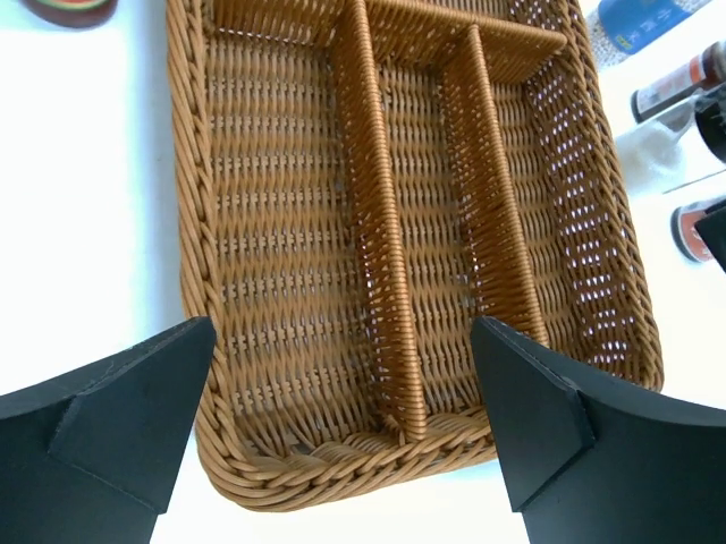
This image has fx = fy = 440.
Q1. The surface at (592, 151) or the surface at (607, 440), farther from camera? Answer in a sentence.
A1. For the surface at (592, 151) versus the surface at (607, 440), the deeper object is the surface at (592, 151).

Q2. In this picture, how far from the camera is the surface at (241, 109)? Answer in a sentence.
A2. The camera is separated from the surface at (241, 109) by 27.1 cm.

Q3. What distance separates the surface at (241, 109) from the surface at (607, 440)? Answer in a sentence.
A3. The actual distance between the surface at (241, 109) and the surface at (607, 440) is close to 26.3 cm.

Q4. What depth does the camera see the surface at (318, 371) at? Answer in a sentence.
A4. Looking through the camera, the surface at (318, 371) is about 25.8 cm away.

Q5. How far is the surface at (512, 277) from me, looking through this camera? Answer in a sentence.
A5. From where the picture was taken, the surface at (512, 277) is about 27.4 cm away.

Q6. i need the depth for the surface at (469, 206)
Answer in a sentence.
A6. The depth of the surface at (469, 206) is 30.8 cm.

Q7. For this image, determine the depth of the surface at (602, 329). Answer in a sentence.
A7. In camera coordinates, the surface at (602, 329) has a depth of 31.8 cm.

